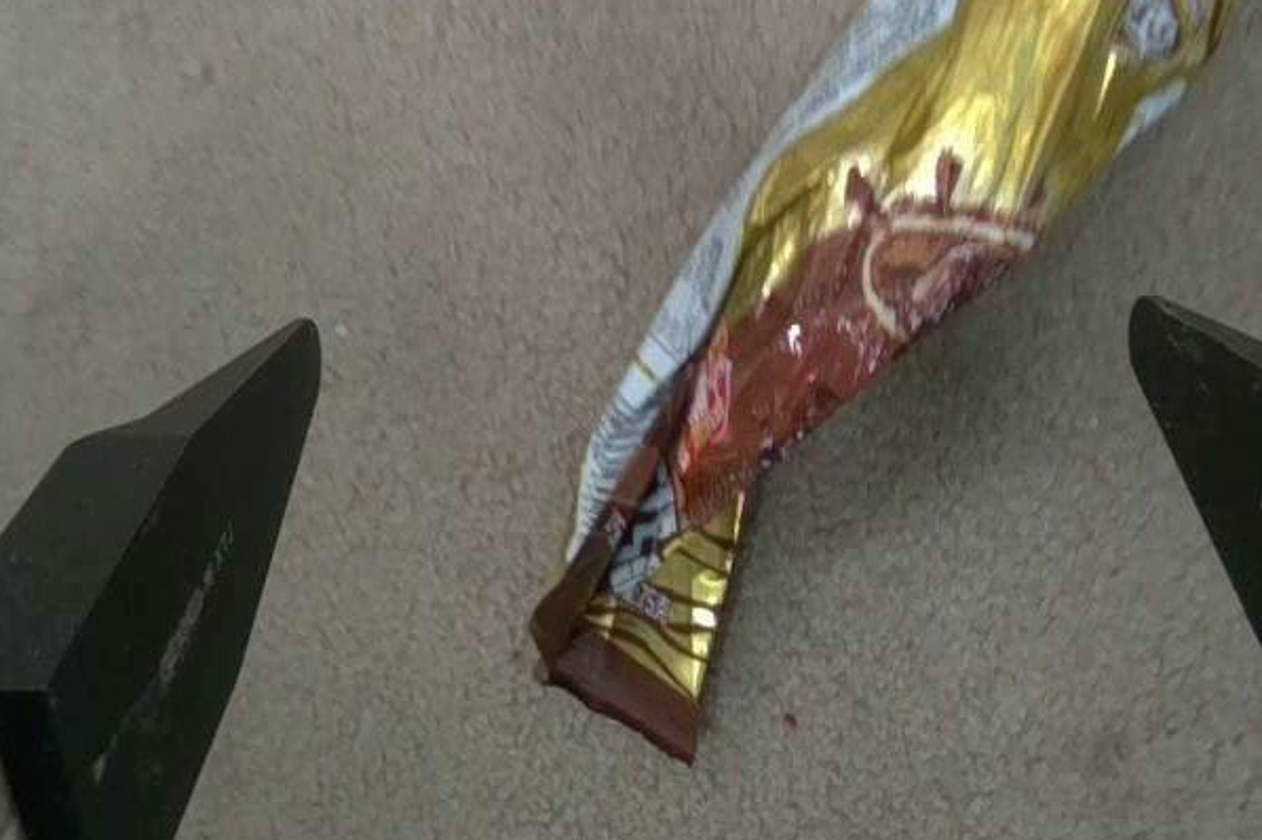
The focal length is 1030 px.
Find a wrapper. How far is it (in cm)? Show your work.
Position in the image: (1052, 15)
Endpoints: (772, 131), (983, 286)
Apparent size = sqrt((983 - 772)^2 + (286 - 131)^2) = 262 px
True size ≈ 4.4 cm
Depth = focal length * true size / apparent size = 1030 * 4.4 / 262 = 17.3 cm
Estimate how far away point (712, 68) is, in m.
0.24
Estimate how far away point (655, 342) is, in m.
0.20
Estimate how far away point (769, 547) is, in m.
0.22
